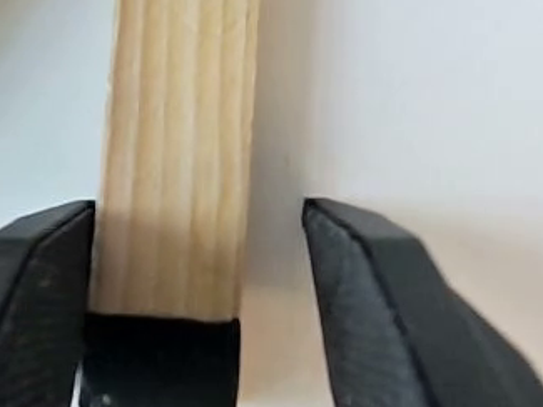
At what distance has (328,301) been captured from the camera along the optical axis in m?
0.088

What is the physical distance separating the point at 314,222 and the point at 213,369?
0.106 feet

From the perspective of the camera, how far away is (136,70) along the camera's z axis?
3.60 inches

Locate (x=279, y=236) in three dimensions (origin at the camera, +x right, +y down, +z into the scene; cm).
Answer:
(0.2, 0.7, 10.8)

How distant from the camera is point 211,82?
0.093 m

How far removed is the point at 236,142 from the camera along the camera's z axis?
93mm

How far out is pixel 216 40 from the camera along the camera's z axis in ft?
0.307

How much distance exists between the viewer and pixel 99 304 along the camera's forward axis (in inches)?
3.48

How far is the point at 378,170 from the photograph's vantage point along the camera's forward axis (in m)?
0.109

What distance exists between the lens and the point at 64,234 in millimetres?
77

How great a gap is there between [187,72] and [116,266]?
0.038 m

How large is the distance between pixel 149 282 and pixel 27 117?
0.047 metres

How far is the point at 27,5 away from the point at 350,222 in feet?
0.270

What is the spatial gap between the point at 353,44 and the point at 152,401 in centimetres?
8.2

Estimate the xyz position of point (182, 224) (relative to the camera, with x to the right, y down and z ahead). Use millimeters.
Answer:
(-16, 4, 91)

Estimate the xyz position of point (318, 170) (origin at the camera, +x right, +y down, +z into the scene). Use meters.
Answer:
(0.010, -0.007, 0.109)

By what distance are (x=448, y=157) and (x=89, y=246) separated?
0.075 m

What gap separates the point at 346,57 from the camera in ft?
0.361
